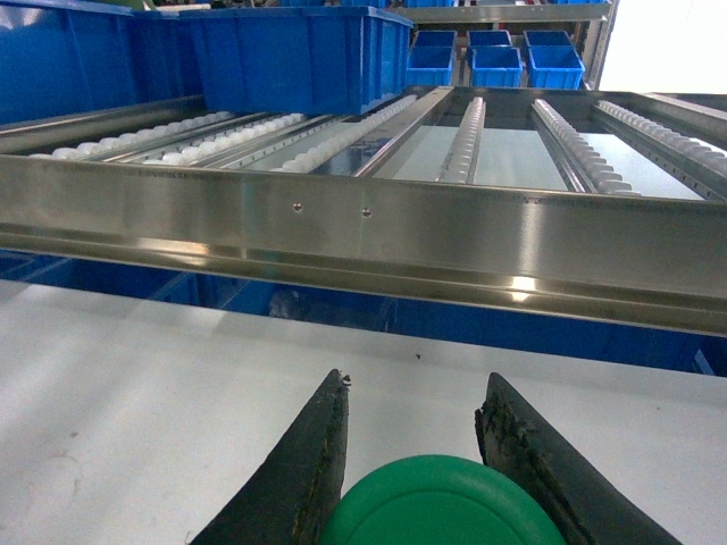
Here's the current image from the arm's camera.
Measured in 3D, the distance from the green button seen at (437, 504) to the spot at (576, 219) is 11.4 inches.
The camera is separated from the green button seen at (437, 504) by 2.6 inches.
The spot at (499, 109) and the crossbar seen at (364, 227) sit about 36.2 inches from each other.
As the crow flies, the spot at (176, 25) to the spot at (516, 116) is 30.6 inches.
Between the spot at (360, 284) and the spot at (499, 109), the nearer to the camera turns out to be the spot at (360, 284).
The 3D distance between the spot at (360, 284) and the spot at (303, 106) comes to 22.5 inches.
